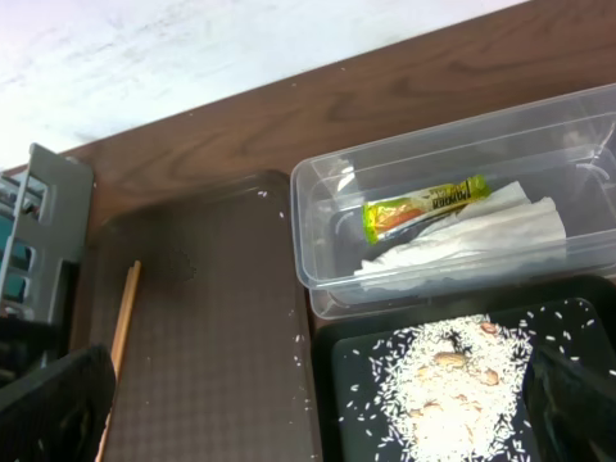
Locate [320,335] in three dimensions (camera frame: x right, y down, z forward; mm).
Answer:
(13, 107, 425)

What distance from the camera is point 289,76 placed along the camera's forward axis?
0.60 meters

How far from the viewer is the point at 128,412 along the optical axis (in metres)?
0.46

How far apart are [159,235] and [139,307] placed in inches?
3.76

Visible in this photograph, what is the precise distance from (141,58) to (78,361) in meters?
0.55

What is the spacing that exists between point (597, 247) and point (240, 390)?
1.163 feet

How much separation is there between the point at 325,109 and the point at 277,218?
0.542 feet

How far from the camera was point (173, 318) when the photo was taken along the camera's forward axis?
1.613 feet

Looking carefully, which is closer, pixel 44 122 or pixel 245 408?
pixel 245 408

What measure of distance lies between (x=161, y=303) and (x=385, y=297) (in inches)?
10.67

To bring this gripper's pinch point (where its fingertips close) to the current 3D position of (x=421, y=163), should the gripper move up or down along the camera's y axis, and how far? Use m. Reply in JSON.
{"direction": "up", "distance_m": 0.102}

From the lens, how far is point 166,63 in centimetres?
55.5

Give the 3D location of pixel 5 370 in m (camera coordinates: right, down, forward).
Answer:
(-0.212, 0.098, 0.292)

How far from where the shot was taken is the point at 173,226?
21.51 inches

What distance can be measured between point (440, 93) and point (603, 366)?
0.34 m

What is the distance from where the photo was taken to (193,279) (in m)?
0.51

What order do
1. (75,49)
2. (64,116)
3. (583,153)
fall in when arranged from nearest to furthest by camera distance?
(583,153) → (75,49) → (64,116)

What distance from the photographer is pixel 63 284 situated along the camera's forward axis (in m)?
0.54

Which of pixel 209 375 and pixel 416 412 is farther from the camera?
pixel 209 375

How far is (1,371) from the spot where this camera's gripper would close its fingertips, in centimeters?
29.4

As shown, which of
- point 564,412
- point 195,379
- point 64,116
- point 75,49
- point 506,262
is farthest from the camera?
point 64,116

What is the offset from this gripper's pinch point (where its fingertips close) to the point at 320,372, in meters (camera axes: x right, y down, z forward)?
(0.011, 0.105, 0.315)

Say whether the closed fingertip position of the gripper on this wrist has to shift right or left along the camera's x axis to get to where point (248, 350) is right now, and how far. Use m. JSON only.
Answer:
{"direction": "left", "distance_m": 0.065}

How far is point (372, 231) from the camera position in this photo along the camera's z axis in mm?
437

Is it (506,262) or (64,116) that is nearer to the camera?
(506,262)

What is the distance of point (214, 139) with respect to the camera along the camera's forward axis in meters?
0.59

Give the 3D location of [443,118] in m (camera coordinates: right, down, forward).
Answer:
(0.161, -0.134, 0.492)
